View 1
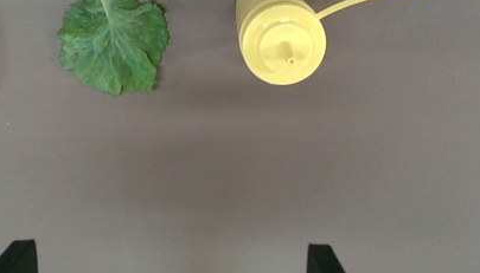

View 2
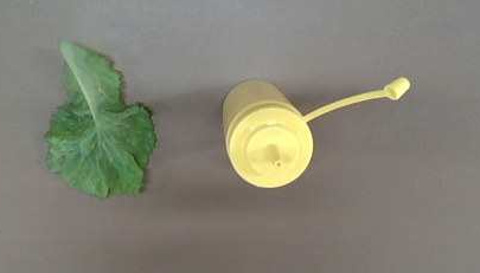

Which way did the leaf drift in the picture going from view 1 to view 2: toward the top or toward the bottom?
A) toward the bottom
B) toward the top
A) toward the bottom
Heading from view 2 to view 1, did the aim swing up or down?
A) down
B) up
A) down
